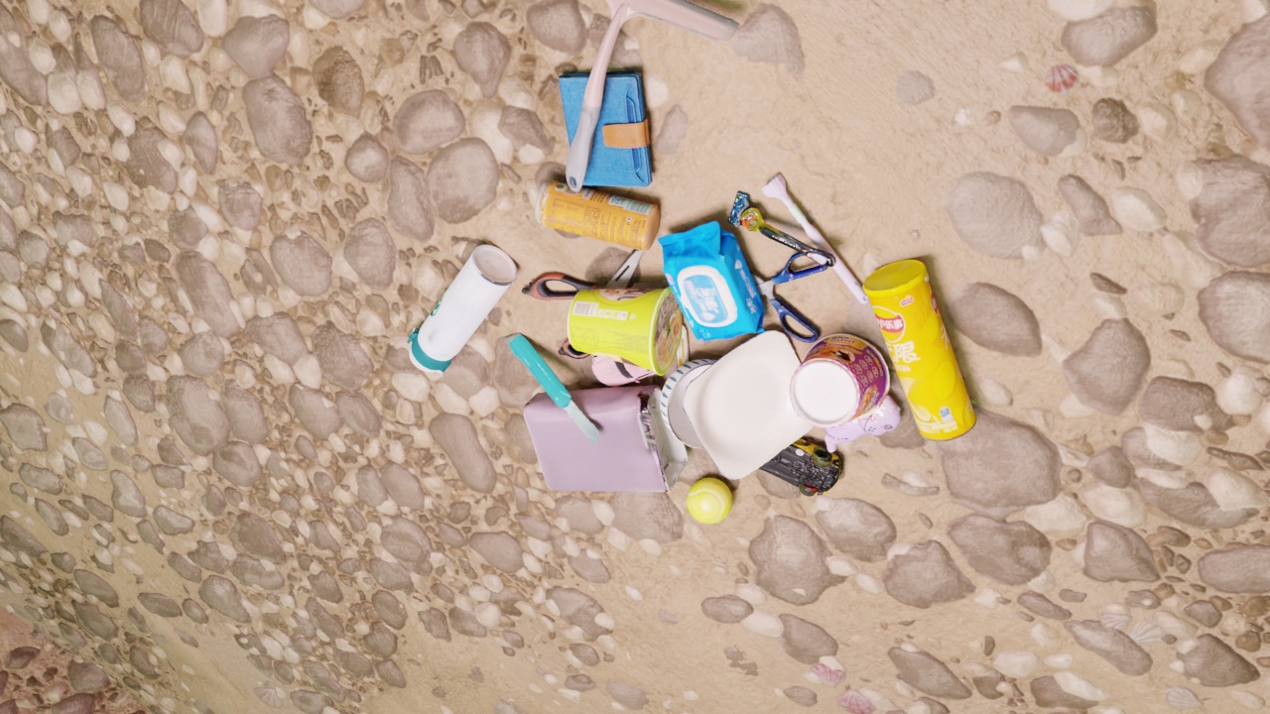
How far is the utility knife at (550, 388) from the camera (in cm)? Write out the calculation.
Edge pixels: (512, 336), (598, 440)
True span parallel to the image plane ~ 18.4 cm
Span in pixels = sqrt((598 - 512)**2 + (440 - 336)**2) = 135 px
Focal length ~ 910 px
Depth = focal length * true span / span in pixels = 910 * 18.4 / 135 = 124.0 cm
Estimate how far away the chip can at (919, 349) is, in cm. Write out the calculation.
Edge pixels: (889, 262), (949, 439)
True span parallel to the image plane ~ 21.7 cm
Span in pixels = sqrt((949 - 889)**2 + (439 - 262)**2) = 187 px
Depth = focal length * true span / span in pixels = 910 * 21.7 / 187 = 105.6 cm
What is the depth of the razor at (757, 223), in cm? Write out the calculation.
Edge pixels: (735, 195), (831, 265)
True span parallel to the image plane ~ 13.7 cm
Span in pixels = sqrt((831 - 735)**2 + (265 - 195)**2) = 119 px
Depth = focal length * true span / span in pixels = 910 * 13.7 / 119 = 104.8 cm
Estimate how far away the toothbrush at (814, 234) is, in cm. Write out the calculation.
Edge pixels: (770, 178), (866, 305)
True span parallel to the image plane ~ 18.5 cm
Span in pixels = sqrt((866 - 770)**2 + (305 - 178)**2) = 159 px
Depth = focal length * true span / span in pixels = 910 * 18.5 / 159 = 105.9 cm
